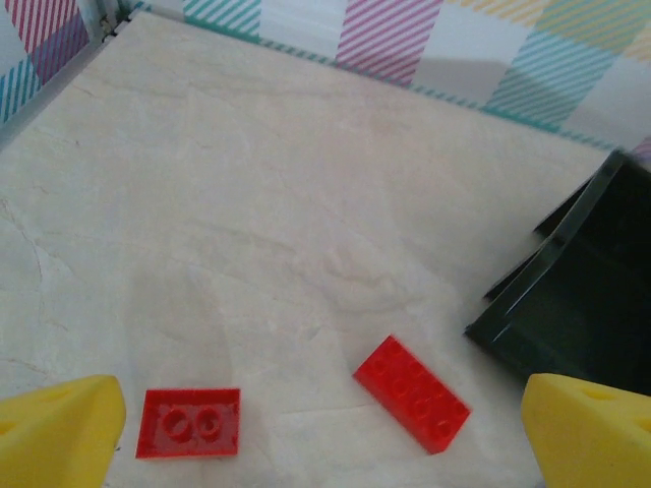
- Robot: what's my move to the smaller red brick located at x=188, y=424 in my own frame, on all axes (millimeters)?
- 67 millimeters left; 98 millimeters down; 73 millimeters forward
- Teleop check — nudging the hand 360 millimeters forward, would it still be short of the black bin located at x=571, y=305? Write 1 for yes and 0 for no.
- 0
- Along the line the hand is pointing, how far ahead of the fingertips does the longer red brick located at x=412, y=392 lie (millimeters)?
- 101 millimeters
- do i go right to grab the longer red brick located at x=412, y=392? Write 1 for yes and 0 for no.
- 1
